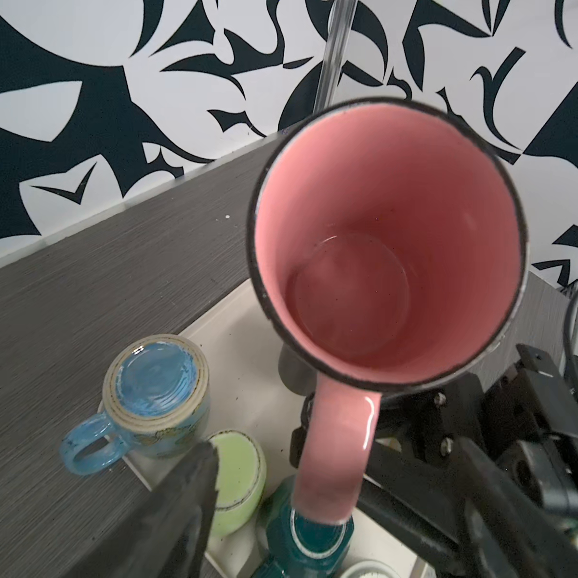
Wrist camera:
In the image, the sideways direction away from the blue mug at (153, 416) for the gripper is right.
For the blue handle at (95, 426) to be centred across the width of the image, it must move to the right.
